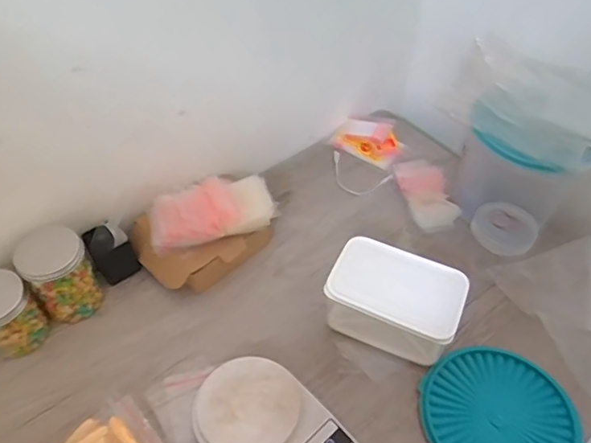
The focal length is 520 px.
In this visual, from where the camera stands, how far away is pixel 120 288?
0.863m

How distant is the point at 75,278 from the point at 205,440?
29.8cm

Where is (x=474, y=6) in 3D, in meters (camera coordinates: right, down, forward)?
(0.343, -0.409, 1.015)

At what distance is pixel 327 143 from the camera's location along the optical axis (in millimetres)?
1074

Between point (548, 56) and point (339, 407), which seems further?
point (548, 56)

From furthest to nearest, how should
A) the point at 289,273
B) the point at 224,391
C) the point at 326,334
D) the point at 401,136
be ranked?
the point at 401,136 → the point at 289,273 → the point at 326,334 → the point at 224,391

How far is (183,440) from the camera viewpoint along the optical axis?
70.1 centimetres

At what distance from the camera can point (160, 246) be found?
807mm

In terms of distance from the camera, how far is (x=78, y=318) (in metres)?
0.814

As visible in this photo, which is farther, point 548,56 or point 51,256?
point 548,56

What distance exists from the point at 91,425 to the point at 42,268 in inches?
8.96

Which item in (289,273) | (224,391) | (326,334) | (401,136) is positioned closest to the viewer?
(224,391)

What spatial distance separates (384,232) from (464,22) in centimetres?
47.5

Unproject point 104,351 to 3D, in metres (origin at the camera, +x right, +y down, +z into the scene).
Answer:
(-0.287, 0.198, 0.786)

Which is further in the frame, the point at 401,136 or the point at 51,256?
the point at 401,136

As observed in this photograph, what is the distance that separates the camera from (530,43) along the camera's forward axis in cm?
97.3

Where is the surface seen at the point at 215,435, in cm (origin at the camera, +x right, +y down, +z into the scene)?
(-10.3, 27.4, 66.2)

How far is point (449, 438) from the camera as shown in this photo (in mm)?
694

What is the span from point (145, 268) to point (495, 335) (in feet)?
1.866

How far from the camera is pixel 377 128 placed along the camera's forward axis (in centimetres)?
106.1

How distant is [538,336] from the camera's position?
774 mm

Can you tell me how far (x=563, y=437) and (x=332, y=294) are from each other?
36.5cm

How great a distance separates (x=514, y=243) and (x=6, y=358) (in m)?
0.786
